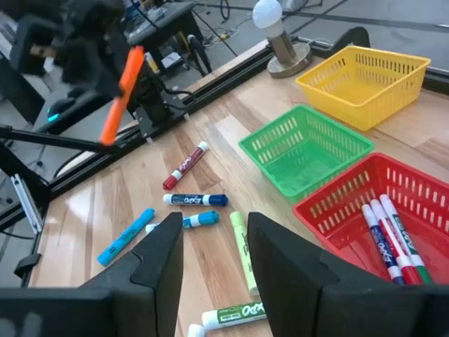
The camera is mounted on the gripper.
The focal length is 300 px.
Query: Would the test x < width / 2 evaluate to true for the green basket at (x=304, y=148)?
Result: No.
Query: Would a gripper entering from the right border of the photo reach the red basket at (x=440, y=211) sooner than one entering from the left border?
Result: Yes.
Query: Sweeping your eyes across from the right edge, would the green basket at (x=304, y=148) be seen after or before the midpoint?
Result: Before.
